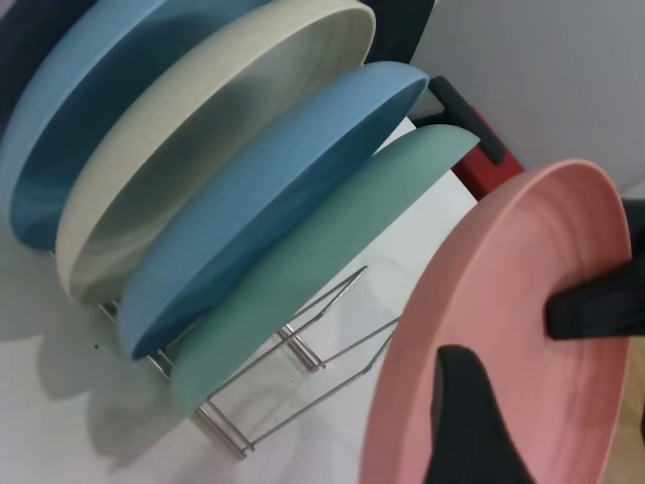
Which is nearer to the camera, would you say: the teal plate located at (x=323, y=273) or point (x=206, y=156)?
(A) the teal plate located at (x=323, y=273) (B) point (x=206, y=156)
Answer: A
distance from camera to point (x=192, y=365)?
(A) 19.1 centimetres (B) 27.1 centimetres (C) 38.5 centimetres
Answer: B
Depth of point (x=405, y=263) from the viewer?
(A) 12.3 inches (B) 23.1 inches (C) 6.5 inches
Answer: B
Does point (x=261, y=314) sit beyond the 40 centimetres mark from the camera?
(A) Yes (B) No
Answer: B
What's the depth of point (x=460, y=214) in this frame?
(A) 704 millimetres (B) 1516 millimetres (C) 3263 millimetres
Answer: A
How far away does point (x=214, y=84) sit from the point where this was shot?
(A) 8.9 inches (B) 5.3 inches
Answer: A
